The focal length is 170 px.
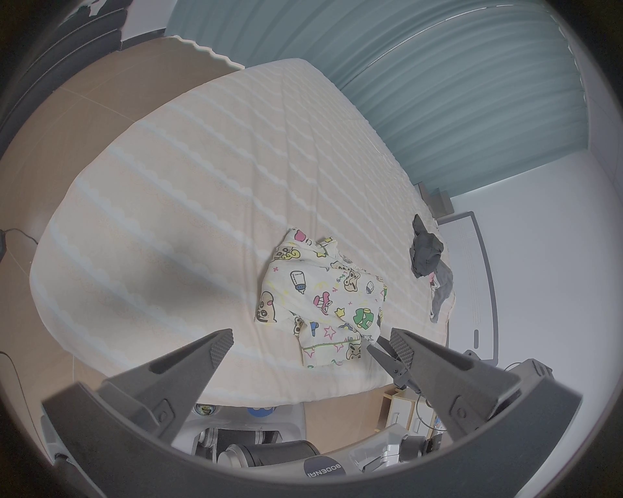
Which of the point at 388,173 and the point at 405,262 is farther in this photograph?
the point at 388,173

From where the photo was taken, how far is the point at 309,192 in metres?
0.39

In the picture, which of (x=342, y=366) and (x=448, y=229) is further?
(x=448, y=229)

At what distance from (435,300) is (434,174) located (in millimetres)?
1380

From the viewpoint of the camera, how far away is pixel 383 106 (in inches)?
40.66

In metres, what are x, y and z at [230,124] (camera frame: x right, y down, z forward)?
(-0.176, -0.274, 0.295)

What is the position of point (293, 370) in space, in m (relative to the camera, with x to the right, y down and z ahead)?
(-0.031, 0.217, 0.259)

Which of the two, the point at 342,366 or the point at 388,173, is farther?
the point at 388,173

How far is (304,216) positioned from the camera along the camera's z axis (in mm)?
364

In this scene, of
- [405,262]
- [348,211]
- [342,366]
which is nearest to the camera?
[342,366]

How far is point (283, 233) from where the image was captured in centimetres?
31.5

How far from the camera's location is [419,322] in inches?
27.62

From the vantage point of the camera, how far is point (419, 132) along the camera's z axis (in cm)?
112.6

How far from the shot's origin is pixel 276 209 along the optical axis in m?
0.32

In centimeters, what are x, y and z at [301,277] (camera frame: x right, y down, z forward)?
(-1.5, 4.4, 25.9)

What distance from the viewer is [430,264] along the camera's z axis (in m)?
0.77

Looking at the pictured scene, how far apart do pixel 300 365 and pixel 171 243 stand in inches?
11.45

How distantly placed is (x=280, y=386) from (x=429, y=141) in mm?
1893

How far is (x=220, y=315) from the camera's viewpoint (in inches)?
8.33

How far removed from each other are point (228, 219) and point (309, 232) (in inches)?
6.65

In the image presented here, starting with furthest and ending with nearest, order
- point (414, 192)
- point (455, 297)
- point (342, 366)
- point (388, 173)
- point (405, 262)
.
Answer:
point (414, 192), point (455, 297), point (388, 173), point (405, 262), point (342, 366)

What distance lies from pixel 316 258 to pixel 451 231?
191.8 cm

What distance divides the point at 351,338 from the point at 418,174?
190.0 cm
